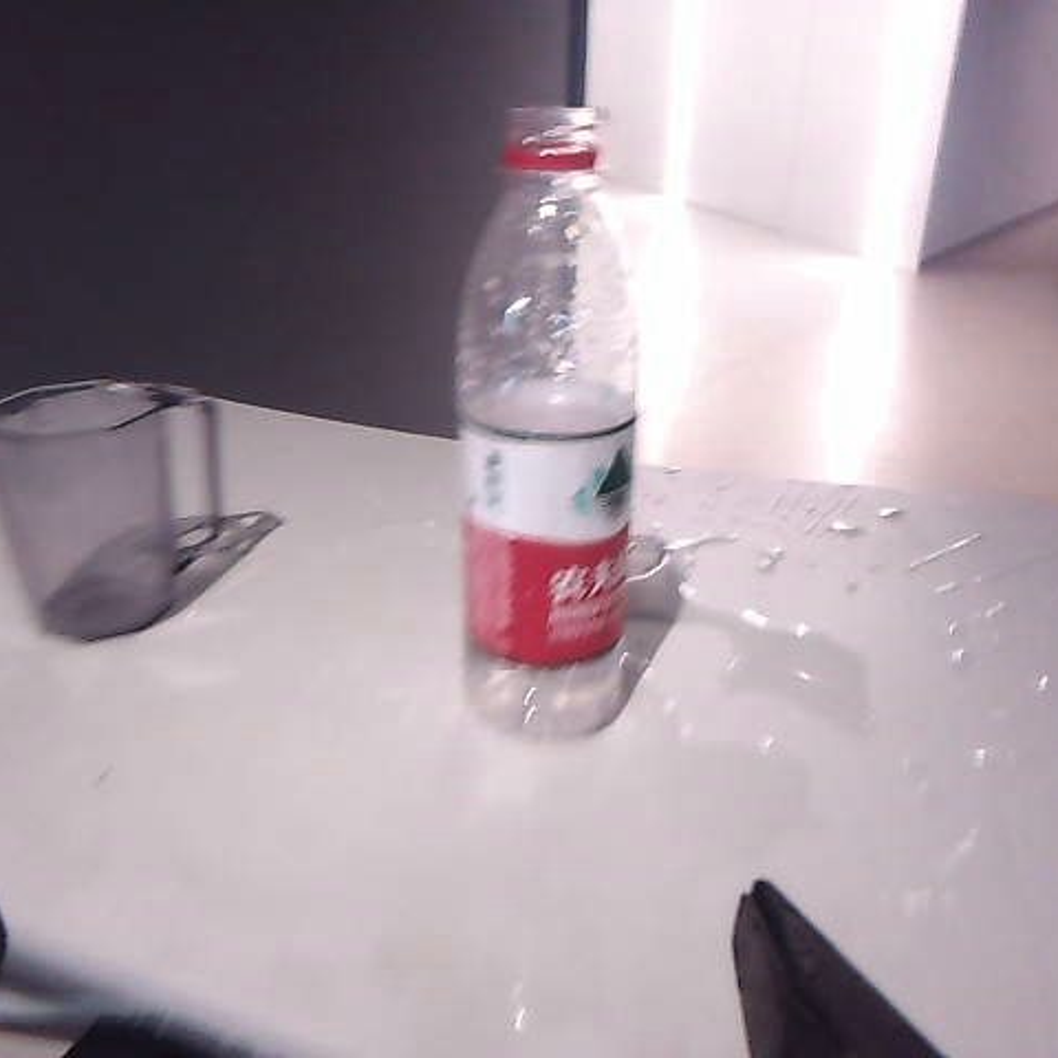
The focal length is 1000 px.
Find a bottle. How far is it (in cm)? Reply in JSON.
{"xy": [547, 342], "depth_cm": 32.8}
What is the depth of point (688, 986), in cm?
29.2
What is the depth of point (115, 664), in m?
0.452
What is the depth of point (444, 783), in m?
0.375
